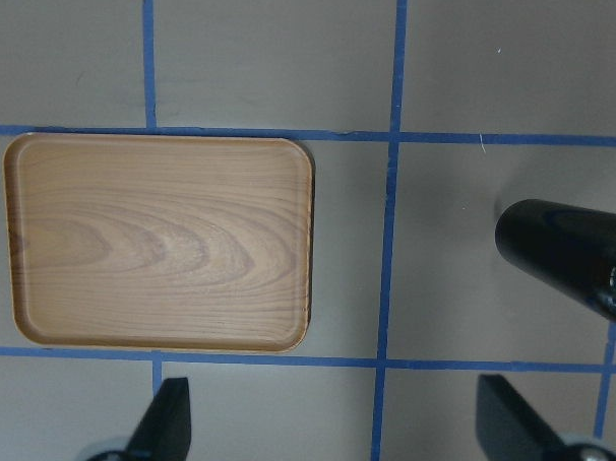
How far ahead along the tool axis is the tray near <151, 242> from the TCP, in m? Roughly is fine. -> roughly 0.33 metres
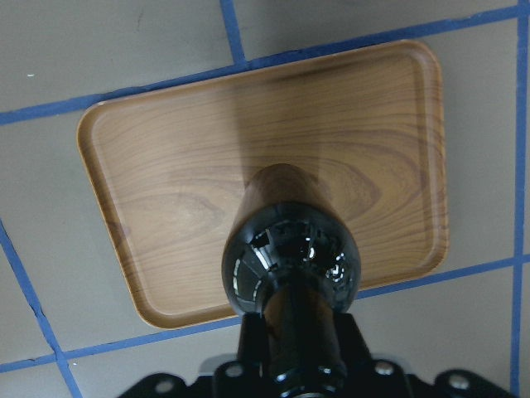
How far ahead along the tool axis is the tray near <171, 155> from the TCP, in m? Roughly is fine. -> roughly 0.18 metres
